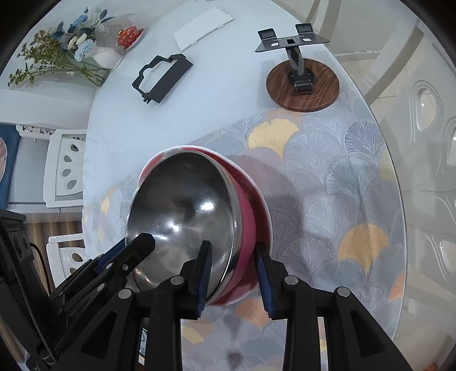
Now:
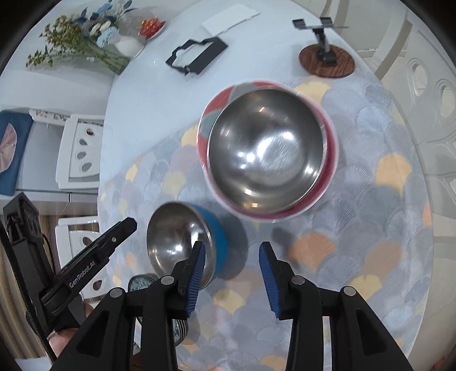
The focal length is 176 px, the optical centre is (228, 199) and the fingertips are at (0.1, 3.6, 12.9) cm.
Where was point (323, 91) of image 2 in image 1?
[288, 135]
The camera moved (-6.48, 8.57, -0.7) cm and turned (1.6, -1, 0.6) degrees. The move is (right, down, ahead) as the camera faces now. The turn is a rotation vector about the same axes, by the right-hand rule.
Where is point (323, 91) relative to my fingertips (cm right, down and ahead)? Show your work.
Same point in image 1: (288, 135)
Lens distortion: too large to triangulate
Depth ≈ 18.9 cm
Right of the camera ≈ 13.6 cm
Down from the camera ≈ -15.4 cm
From the fingertips = (right, down, depth) - fingertips = (13.6, -15.4, 18.9) - (0.1, 3.6, 12.9) = (13.5, -19.0, 6.0) cm
If I closed now, would that point be between the fingertips? no
